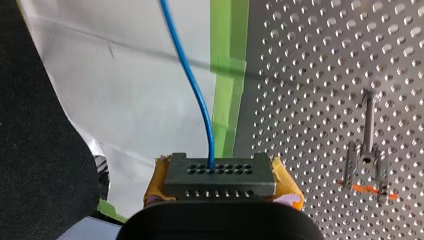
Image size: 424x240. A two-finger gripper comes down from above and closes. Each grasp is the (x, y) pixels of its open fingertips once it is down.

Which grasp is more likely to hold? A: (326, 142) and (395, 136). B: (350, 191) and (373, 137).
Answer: B

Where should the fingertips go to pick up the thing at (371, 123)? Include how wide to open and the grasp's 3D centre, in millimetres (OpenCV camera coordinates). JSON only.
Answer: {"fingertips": [[324, 153], [414, 177]], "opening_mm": 68, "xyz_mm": [126, 30, 247]}

